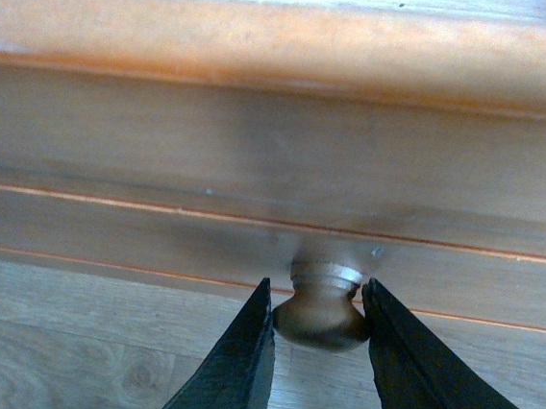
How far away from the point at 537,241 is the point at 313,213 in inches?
1.54

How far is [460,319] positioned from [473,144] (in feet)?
0.281

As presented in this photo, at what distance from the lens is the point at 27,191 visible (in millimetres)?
72

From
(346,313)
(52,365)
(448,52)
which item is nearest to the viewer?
(448,52)

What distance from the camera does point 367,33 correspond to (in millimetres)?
45

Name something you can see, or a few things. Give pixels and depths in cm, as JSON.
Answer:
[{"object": "knob", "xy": [323, 318], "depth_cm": 8.5}]

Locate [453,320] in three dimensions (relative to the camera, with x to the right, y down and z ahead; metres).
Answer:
(0.057, 0.037, 0.119)

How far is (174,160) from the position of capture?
6.2 centimetres

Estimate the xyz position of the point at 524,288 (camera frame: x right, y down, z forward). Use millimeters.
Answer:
(56, 19, 84)

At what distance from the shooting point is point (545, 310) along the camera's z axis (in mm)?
98

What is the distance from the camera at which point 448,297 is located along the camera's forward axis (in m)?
0.099

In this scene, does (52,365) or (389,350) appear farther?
(52,365)

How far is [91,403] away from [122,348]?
5.7 centimetres

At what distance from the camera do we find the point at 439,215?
64mm

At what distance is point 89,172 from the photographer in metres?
0.065

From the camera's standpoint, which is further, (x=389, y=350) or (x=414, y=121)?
(x=389, y=350)

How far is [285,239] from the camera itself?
0.080m
